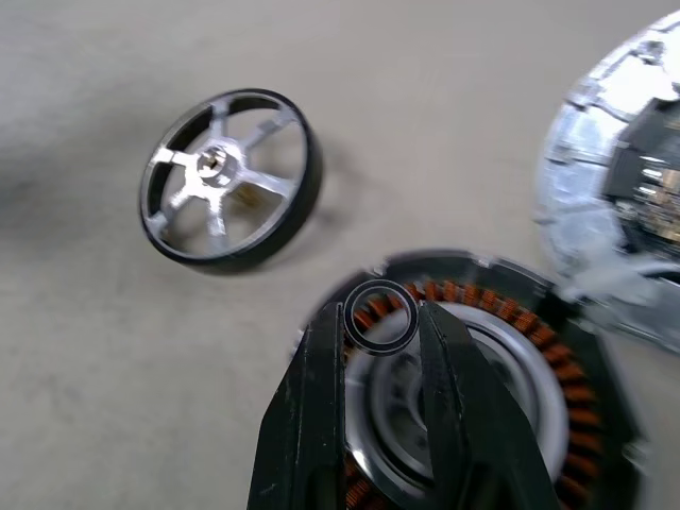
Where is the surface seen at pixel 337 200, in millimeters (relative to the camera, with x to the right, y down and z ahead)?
(1, -22, 168)

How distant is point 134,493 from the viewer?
12.7 cm

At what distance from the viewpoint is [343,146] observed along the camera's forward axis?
0.597ft

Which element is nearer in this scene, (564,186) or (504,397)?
(504,397)

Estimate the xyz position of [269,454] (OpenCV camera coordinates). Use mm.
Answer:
(-9, 29, 61)

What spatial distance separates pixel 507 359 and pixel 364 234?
0.07 meters

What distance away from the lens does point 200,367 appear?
0.14m

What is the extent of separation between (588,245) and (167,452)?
0.14m

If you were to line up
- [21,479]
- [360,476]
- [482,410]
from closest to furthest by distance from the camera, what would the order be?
[482,410] → [360,476] → [21,479]

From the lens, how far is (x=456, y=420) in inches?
2.55

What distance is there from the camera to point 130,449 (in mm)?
134

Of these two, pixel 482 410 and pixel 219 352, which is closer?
pixel 482 410

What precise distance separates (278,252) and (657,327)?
117 mm

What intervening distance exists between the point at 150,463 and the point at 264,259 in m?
0.08

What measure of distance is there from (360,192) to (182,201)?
0.07 m

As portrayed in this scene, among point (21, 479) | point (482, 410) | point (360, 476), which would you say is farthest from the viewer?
point (21, 479)

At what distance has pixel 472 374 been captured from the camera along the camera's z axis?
0.07 metres

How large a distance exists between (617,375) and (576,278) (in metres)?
0.03

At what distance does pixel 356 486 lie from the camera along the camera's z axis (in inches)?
3.67

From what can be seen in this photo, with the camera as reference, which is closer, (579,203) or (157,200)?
(579,203)

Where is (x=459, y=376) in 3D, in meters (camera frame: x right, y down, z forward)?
(0.021, 0.021, 0.071)

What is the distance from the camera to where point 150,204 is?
0.559 ft

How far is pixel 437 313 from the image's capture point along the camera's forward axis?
3.57 inches
